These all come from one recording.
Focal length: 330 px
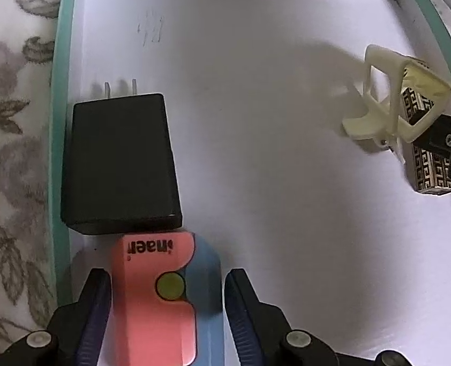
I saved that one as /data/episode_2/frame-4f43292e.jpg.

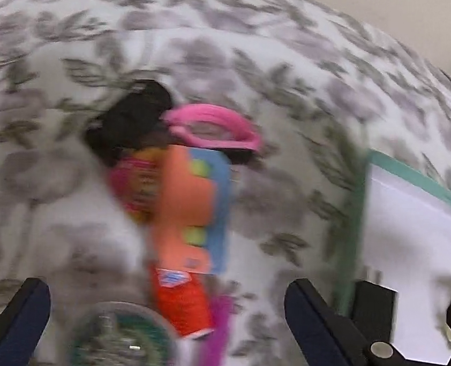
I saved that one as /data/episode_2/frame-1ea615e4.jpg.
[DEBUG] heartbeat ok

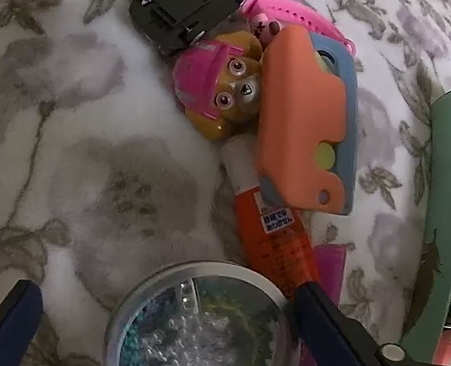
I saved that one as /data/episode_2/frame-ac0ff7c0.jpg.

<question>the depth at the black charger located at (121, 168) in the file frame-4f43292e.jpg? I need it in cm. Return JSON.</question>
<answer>{"result_cm": 11.3}</answer>
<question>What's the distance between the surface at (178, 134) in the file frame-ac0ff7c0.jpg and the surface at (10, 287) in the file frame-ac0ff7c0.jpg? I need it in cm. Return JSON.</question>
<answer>{"result_cm": 9.9}</answer>
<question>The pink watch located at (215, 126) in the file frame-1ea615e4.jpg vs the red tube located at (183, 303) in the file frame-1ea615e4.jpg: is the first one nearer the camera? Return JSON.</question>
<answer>{"result": false}</answer>
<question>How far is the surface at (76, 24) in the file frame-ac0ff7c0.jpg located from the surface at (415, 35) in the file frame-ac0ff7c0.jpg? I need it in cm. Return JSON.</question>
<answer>{"result_cm": 25.7}</answer>
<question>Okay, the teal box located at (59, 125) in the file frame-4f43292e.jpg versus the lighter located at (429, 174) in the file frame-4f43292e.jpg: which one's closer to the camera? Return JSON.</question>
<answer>{"result": "teal box"}</answer>
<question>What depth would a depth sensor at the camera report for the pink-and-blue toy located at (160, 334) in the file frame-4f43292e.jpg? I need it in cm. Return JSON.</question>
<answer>{"result_cm": 10.9}</answer>
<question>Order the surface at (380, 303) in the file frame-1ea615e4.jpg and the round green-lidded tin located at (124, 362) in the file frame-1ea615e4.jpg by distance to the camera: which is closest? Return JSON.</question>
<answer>{"result": "round green-lidded tin located at (124, 362) in the file frame-1ea615e4.jpg"}</answer>
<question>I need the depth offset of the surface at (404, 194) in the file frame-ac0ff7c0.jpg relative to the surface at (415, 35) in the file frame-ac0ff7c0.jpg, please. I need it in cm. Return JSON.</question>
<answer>{"result_cm": -4.7}</answer>
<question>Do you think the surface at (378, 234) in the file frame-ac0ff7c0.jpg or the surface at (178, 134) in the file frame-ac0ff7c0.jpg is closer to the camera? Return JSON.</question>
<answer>{"result": "surface at (178, 134) in the file frame-ac0ff7c0.jpg"}</answer>
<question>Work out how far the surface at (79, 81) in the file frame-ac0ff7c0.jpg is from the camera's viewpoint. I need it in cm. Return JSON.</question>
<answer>{"result_cm": 13.7}</answer>
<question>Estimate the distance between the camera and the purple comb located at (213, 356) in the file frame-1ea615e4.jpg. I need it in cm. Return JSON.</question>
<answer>{"result_cm": 17.3}</answer>
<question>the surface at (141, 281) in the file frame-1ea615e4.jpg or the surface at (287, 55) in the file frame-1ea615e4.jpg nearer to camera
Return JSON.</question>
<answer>{"result": "surface at (141, 281) in the file frame-1ea615e4.jpg"}</answer>
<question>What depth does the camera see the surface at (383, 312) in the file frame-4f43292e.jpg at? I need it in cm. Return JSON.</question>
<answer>{"result_cm": 14.4}</answer>
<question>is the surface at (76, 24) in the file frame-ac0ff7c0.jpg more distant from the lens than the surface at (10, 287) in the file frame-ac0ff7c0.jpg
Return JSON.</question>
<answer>{"result": true}</answer>
